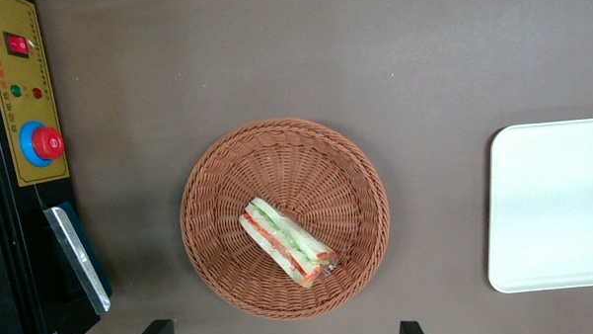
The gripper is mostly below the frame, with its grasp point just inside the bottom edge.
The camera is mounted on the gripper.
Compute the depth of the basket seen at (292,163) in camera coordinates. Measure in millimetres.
556mm

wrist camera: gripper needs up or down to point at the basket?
Up

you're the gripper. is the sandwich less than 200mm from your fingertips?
No

